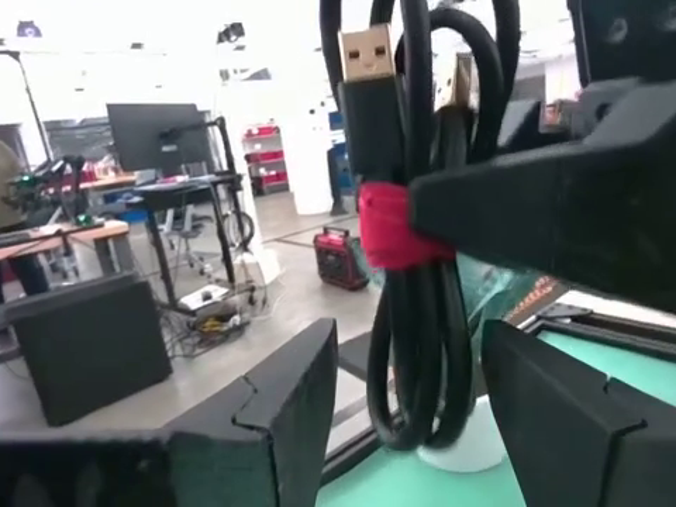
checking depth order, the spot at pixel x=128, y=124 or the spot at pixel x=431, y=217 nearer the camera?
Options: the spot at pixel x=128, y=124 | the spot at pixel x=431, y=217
the spot at pixel x=431, y=217
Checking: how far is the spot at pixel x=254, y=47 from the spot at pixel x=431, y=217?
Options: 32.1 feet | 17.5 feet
17.5 feet
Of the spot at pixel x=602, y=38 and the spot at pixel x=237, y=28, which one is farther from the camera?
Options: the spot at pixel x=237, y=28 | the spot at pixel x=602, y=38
the spot at pixel x=237, y=28
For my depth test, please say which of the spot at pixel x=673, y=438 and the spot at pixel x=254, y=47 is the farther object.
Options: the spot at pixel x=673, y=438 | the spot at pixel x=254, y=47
the spot at pixel x=254, y=47
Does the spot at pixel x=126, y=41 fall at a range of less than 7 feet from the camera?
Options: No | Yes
No
